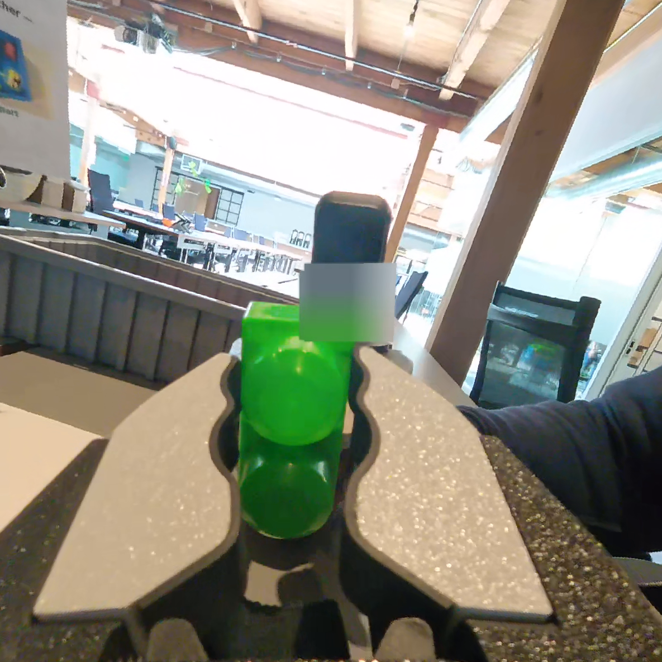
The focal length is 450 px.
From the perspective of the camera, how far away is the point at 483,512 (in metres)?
0.07

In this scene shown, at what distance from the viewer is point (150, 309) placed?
446 mm

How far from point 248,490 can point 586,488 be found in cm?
36.4

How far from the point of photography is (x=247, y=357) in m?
0.12

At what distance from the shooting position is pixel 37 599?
0.05 metres

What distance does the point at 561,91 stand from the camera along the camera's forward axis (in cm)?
176.9

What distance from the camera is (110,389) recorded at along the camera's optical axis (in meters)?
0.40

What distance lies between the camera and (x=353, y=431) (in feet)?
0.36

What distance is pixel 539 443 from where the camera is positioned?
1.264ft

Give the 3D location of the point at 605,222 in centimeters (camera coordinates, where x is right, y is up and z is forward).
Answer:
(219.3, 81.0, 402.9)

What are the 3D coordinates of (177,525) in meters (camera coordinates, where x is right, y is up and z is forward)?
(-0.025, -0.032, 0.067)

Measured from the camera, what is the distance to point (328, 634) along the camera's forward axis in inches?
7.88

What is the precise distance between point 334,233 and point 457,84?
19.797 feet

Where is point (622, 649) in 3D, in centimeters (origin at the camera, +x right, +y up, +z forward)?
(3.7, -4.1, 5.5)
